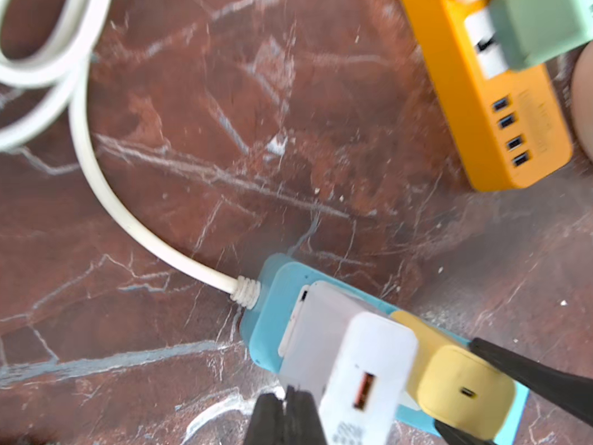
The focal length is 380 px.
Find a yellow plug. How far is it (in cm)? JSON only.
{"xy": [461, 391], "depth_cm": 14.8}
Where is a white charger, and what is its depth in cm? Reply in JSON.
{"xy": [349, 351], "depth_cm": 12.9}
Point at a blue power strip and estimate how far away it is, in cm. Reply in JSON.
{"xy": [285, 274], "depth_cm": 17.6}
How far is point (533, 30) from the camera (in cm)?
18.8
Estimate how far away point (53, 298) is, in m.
0.18
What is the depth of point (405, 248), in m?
0.23
